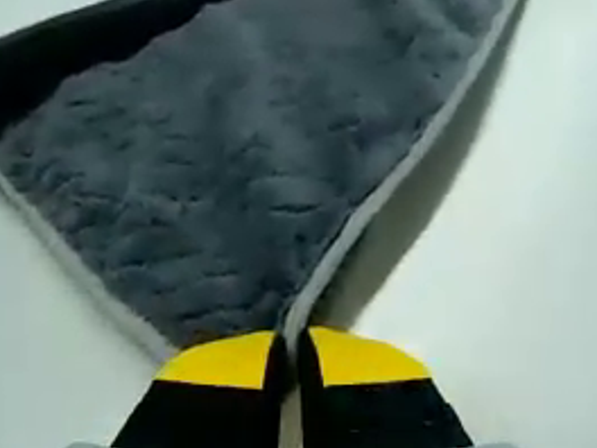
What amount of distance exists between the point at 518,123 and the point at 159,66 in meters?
0.172

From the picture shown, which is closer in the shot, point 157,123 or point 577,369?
point 577,369

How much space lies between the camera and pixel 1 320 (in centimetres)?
17.1

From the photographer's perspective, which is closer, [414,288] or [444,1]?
[414,288]

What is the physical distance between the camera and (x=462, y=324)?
5.42 inches

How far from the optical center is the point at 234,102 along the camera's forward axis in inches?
7.59

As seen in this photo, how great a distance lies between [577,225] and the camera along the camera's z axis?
0.478 feet

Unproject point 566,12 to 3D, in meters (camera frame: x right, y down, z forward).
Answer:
(0.151, -0.109, 0.217)

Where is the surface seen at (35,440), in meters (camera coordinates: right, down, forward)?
(-0.088, 0.080, 0.137)

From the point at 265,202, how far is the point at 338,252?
34 millimetres

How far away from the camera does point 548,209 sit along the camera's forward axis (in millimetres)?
153

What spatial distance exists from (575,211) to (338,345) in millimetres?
101

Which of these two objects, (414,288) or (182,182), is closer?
(414,288)

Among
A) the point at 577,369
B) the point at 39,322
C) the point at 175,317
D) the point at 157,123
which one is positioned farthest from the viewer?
the point at 157,123

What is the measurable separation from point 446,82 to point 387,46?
36 millimetres

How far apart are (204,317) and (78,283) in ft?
0.218

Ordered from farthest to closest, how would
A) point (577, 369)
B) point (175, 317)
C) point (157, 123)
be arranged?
point (157, 123) → point (175, 317) → point (577, 369)

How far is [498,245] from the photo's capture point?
0.493 ft

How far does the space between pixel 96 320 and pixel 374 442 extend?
0.407 ft

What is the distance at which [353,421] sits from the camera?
0.262 feet

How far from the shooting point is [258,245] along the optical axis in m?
0.154

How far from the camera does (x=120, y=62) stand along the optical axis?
0.797ft

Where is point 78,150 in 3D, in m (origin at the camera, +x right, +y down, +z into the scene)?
(-0.102, -0.030, 0.203)
